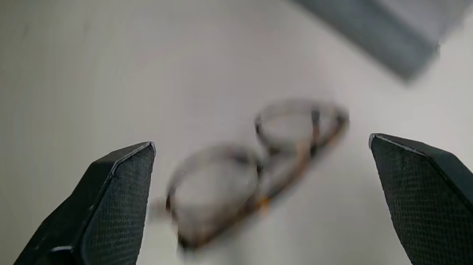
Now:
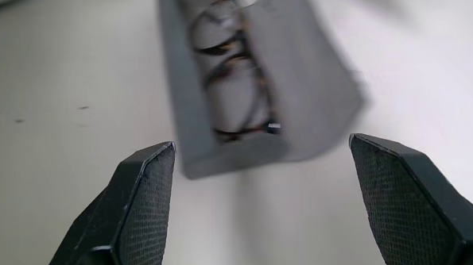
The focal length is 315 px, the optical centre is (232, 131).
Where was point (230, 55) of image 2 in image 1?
moved
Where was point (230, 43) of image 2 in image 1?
moved
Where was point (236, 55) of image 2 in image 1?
moved
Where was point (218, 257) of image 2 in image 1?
[182, 151]
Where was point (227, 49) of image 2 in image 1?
moved
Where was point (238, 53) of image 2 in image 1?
moved
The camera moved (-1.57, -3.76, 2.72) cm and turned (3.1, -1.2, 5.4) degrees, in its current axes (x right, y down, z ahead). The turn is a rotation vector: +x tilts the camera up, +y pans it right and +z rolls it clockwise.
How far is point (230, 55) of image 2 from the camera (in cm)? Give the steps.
Match in image 1: it moved, so can't triangulate
Estimated depth ≈ 19.9 cm
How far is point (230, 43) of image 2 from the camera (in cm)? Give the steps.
Match in image 1: it moved, so can't triangulate
Estimated depth ≈ 20.3 cm
